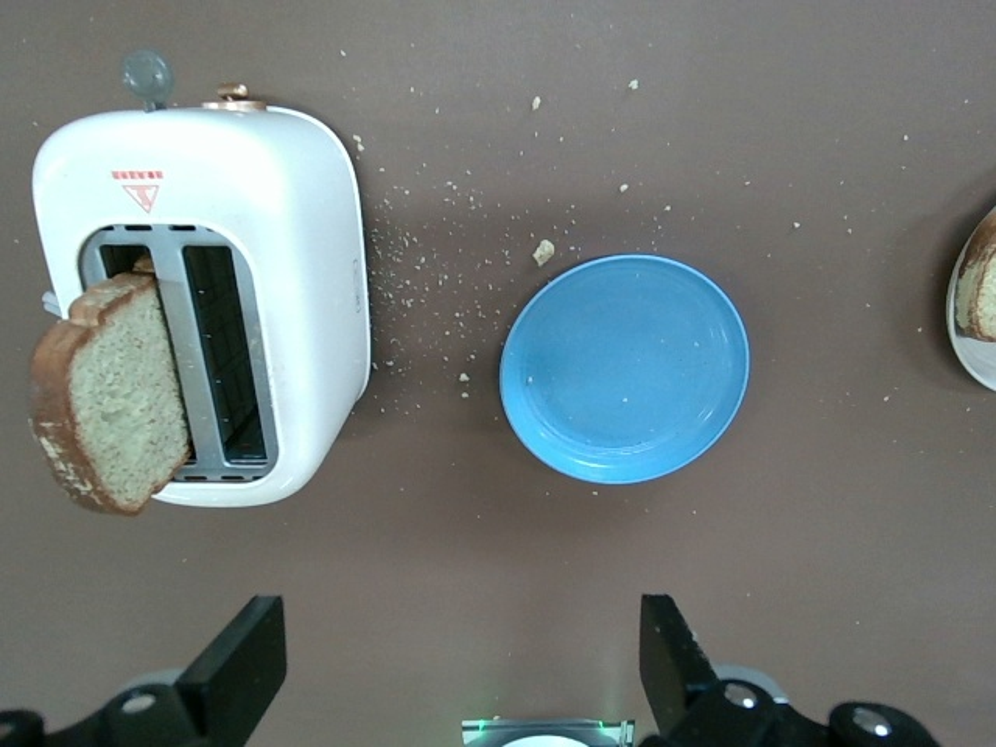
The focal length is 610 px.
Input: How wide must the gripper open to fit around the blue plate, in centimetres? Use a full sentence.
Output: The true width of the blue plate is 20 cm.
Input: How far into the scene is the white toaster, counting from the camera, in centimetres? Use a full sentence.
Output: The camera sees the white toaster at a depth of 29 cm.
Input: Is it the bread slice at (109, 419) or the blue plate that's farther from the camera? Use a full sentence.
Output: Ranking the bread slice at (109, 419) and the blue plate by depth, the farther comes out as the blue plate.
